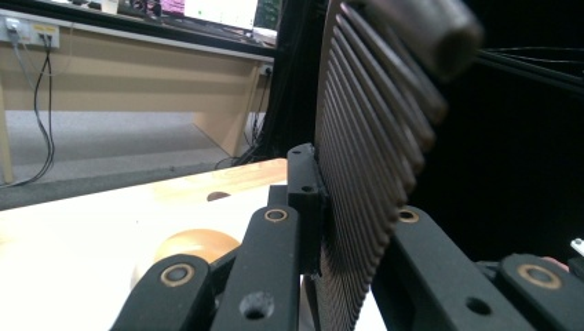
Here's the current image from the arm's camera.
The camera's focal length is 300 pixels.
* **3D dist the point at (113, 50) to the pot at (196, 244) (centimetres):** 137.4
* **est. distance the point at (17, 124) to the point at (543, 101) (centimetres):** 229.4
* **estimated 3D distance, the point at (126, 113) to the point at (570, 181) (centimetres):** 246.6
